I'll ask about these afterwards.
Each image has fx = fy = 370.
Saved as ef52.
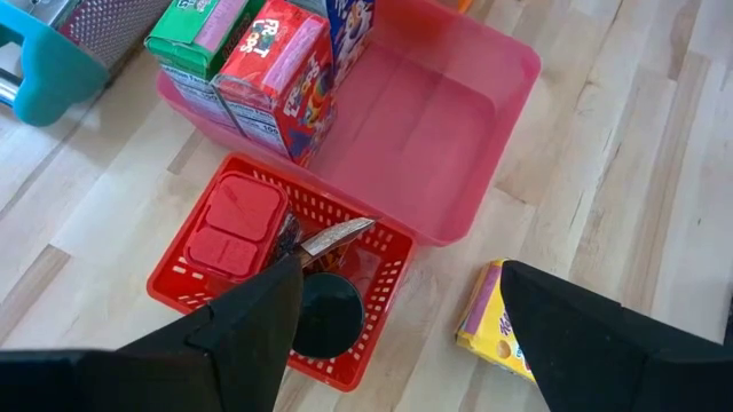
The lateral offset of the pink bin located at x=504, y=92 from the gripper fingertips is one hundred fourteen millimetres to the right.
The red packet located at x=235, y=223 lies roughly one hundred forty-nine millimetres from the fingertips.
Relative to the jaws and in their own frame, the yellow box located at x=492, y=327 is seventy-seven millimetres to the right, one hundred thirteen millimetres down and one hundred twenty-three millimetres forward.
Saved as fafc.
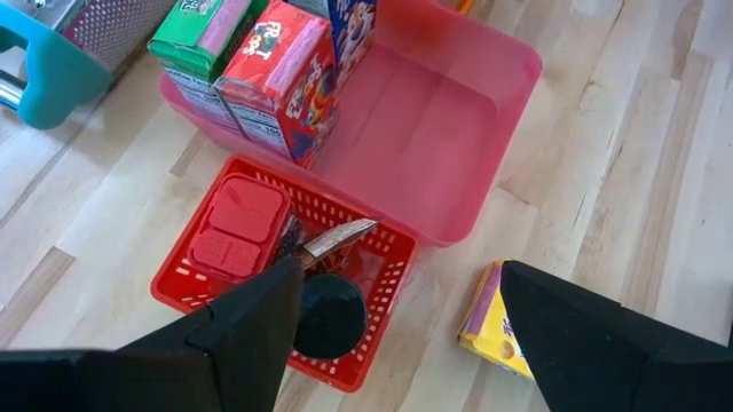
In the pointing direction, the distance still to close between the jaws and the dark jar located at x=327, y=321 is sixty-one millimetres.
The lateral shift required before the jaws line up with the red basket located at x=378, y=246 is four millimetres to the left.
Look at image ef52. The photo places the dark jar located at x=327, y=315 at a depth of one hundred eighty-eight millimetres.
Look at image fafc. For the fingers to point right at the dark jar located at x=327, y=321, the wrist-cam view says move down.
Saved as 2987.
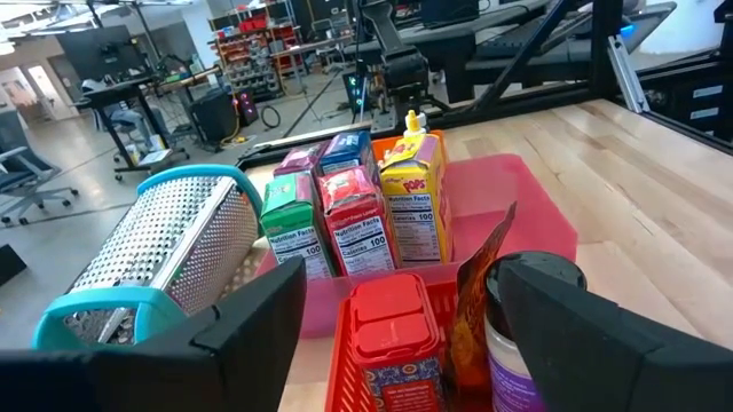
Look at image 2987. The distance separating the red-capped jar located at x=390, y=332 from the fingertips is ninety-eight millimetres.
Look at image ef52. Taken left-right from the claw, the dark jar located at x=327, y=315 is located thirty-two millimetres to the left.
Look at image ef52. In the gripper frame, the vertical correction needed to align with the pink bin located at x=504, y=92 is forty-one millimetres up.
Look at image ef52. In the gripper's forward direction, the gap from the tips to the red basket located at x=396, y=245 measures one hundred fifty-five millimetres.
